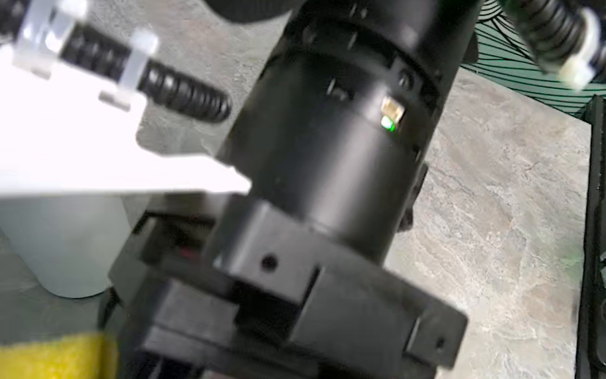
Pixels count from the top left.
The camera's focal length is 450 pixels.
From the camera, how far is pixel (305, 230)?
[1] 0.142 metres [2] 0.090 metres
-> 2
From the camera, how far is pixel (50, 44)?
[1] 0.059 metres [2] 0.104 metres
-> 2
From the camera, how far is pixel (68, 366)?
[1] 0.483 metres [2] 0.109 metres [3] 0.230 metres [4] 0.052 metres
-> 2
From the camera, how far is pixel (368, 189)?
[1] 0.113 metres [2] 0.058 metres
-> 1
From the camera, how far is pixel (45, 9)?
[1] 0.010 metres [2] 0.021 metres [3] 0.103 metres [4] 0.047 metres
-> 3
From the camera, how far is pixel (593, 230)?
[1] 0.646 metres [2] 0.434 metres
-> 2
